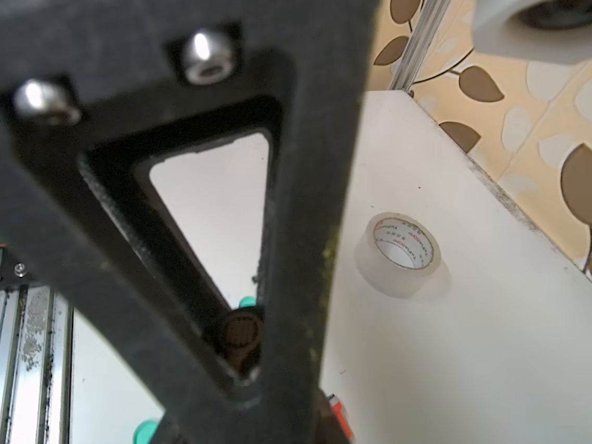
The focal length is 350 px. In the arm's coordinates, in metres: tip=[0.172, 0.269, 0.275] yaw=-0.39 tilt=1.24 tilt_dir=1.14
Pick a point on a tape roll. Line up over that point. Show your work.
Tape roll: at (396, 279)
Going straight down, the gripper lands at: (251, 414)
Gap right in the picture: about 0.213 m
Gap up in the picture: about 0.225 m
Picture right, in the arm's axes = (cos(yaw), sin(yaw)) = (cos(-0.39), sin(-0.39)) = (0.925, -0.380)
Picture up, in the arm's axes = (-sin(yaw), cos(yaw)) = (0.380, 0.925)
Move = gap right * picture right + gap up * picture up = 0.213 * (0.925, -0.380) + 0.225 * (0.380, 0.925) = (0.283, 0.127) m
New position = tip + move = (0.172, 0.269) + (0.283, 0.127) = (0.455, 0.396) m
Distance to move = sqrt(0.283^2 + 0.127^2) = 0.310 m
Lined up to begin with (within 0.02 m)? 0.310 >= 0.02, so no
